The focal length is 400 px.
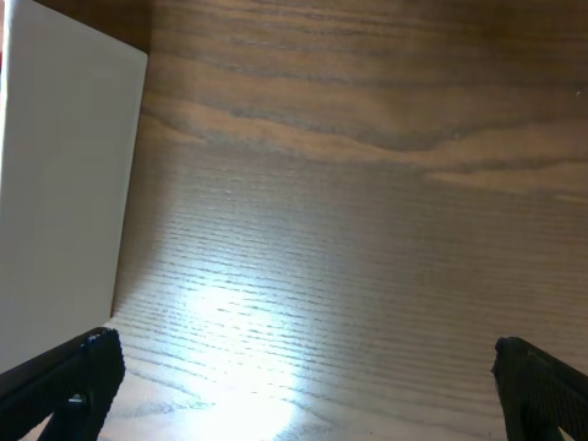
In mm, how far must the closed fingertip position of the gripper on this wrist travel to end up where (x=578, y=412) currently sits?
55

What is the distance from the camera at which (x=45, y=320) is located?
0.225 m

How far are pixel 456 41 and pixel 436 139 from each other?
0.057 meters

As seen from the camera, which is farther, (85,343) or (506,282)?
(506,282)

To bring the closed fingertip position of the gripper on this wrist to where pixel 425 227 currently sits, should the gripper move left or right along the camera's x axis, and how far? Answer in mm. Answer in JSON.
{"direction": "right", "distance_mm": 80}

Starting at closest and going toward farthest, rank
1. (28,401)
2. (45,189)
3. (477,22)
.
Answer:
1. (28,401)
2. (45,189)
3. (477,22)

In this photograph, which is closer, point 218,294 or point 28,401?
point 28,401

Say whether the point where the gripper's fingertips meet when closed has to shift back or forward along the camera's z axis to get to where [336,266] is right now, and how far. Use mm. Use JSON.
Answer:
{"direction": "forward", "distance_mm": 165}

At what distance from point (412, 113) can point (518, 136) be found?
0.212 feet

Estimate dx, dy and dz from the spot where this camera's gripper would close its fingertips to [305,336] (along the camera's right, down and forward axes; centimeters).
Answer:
(0.6, 4.4, 17.5)

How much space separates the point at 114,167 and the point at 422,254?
7.94 inches

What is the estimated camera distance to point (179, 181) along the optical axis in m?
0.264

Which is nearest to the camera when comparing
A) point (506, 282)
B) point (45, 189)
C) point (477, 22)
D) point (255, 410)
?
point (45, 189)

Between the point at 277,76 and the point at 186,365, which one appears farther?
the point at 186,365

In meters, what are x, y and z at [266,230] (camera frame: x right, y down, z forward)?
(-0.018, 0.007, 0.262)

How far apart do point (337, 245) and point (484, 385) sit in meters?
0.136

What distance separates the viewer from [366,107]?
0.241 m

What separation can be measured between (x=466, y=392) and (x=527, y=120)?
0.587ft

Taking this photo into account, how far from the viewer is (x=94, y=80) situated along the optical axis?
20.8 centimetres

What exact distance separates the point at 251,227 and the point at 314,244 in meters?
0.042

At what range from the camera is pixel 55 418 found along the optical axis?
79 millimetres

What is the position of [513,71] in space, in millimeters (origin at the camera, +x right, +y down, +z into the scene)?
(128, -87, 226)

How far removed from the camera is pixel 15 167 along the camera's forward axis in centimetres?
17.7

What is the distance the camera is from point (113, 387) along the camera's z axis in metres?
0.097

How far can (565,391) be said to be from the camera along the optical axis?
70mm

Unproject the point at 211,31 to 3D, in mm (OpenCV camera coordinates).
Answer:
(-51, -117, 246)

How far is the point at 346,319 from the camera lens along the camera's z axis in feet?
0.868
